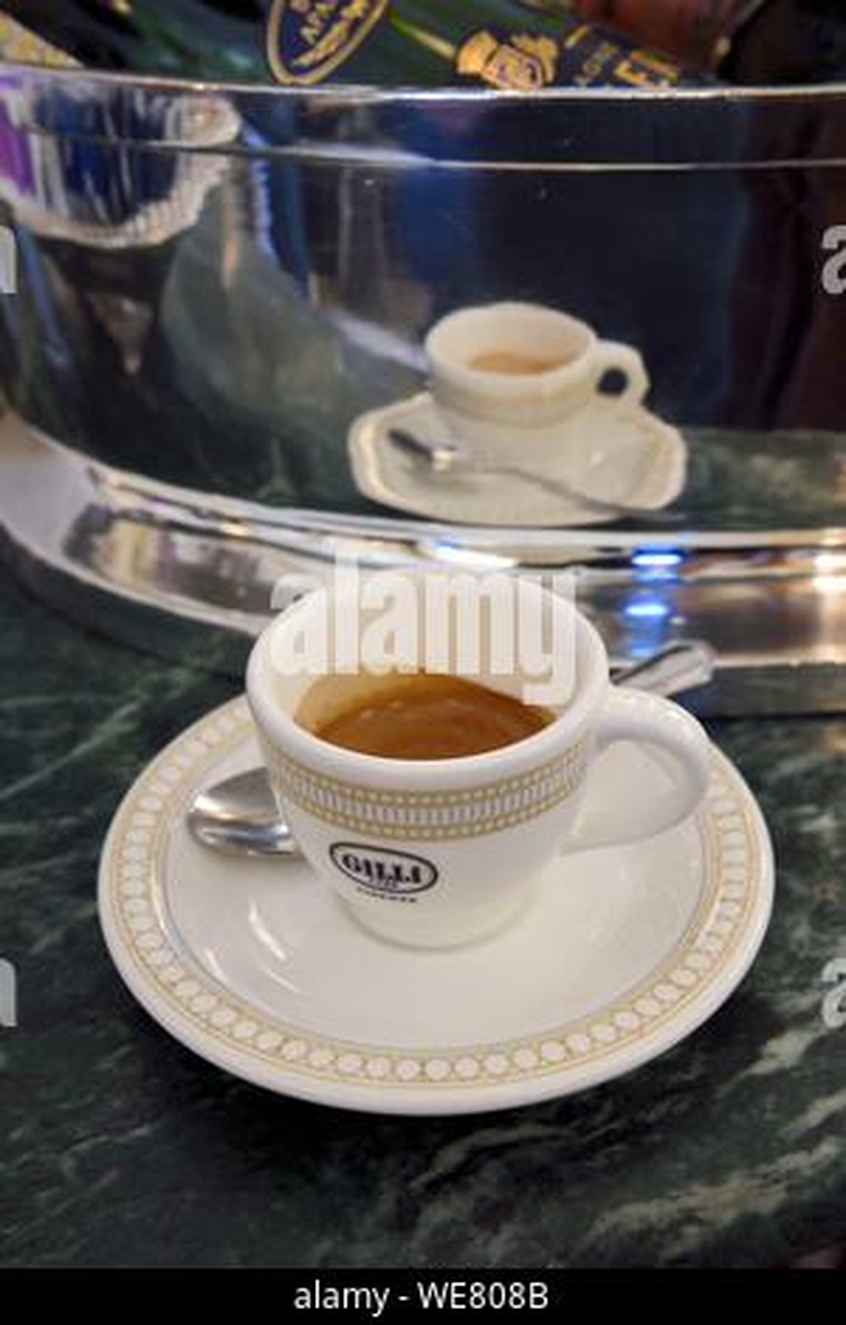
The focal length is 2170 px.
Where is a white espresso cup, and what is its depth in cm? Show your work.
Pixel: (475, 802)
Edge pixels: (277, 796), (706, 773)
Apparent span = sqrt((706 - 277)**2 + (796 - 773)**2) = 430 px
Actual span ~ 7.8 cm
Depth = focal length * actual span / apparent span = 2170 * 7.8 / 430 = 39.4 cm
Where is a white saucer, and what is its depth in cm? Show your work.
Pixel: (421, 1005)
Edge pixels: (111, 943), (748, 959)
Apparent span = sqrt((748 - 111)**2 + (959 - 943)**2) = 637 px
Actual span ~ 11.9 cm
Depth = focal length * actual span / apparent span = 2170 * 11.9 / 637 = 40.5 cm
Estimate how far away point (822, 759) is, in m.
0.490
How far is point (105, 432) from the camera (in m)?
0.531
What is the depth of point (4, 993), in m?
0.431
